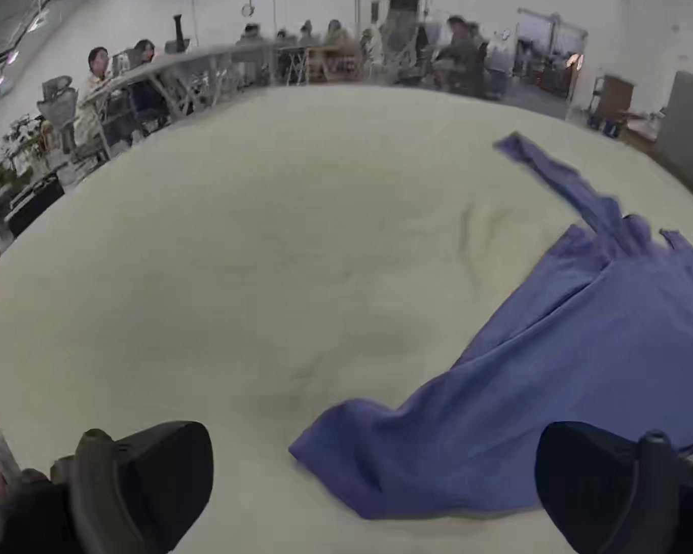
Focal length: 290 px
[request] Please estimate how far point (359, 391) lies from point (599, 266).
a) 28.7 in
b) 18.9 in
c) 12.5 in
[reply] c)
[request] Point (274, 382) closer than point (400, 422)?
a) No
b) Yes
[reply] a)
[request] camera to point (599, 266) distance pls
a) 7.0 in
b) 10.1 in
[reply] b)
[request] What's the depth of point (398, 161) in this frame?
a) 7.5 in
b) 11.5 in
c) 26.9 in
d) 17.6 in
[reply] d)
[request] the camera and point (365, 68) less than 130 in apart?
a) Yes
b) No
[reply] b)
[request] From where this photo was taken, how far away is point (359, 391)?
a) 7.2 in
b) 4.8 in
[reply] a)
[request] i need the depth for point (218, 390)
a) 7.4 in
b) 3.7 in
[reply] a)
